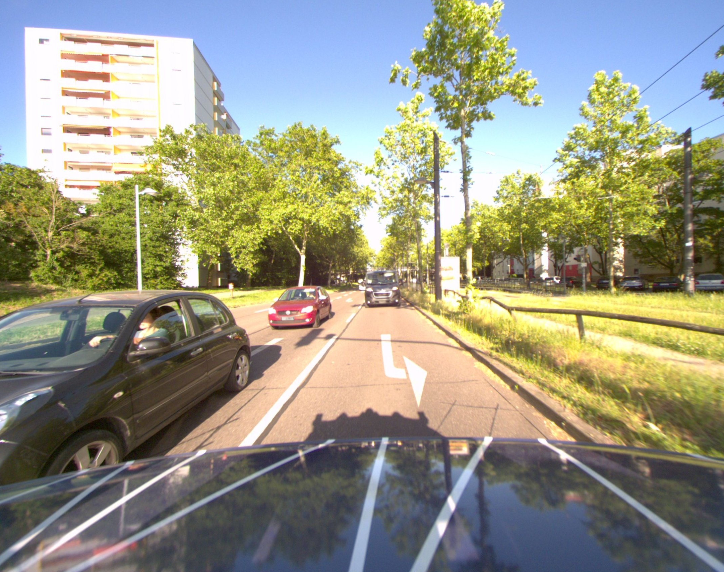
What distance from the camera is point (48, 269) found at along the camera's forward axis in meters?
20.4

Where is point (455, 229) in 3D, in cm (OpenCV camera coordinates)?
(1761, -1055, 5553)

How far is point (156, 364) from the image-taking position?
9.32ft

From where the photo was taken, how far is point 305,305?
10625 mm

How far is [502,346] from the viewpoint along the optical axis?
6030 millimetres

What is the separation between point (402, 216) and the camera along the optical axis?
31.4 m

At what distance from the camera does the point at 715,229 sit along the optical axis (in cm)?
3283

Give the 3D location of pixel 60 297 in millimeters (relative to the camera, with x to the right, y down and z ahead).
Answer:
(-17930, 656, 19896)

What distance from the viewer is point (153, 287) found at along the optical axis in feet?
89.2

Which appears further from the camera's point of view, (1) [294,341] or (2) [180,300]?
(2) [180,300]

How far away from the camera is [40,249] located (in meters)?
21.6

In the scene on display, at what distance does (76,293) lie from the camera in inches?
833

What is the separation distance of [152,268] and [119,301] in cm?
577

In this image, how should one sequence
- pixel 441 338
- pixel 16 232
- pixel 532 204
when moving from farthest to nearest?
pixel 532 204, pixel 16 232, pixel 441 338

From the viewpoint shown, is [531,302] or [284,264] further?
[284,264]

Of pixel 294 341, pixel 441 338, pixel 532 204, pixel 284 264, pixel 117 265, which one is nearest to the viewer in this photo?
pixel 441 338

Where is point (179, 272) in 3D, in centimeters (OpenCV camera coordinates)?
(-1704, -130, 3034)

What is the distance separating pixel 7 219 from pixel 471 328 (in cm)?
2777

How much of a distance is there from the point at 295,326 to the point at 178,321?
6469mm

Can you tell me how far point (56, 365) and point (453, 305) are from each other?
11035 mm

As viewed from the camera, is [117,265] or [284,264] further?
[284,264]

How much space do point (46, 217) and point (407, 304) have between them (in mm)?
23274

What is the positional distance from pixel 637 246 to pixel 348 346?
155 feet
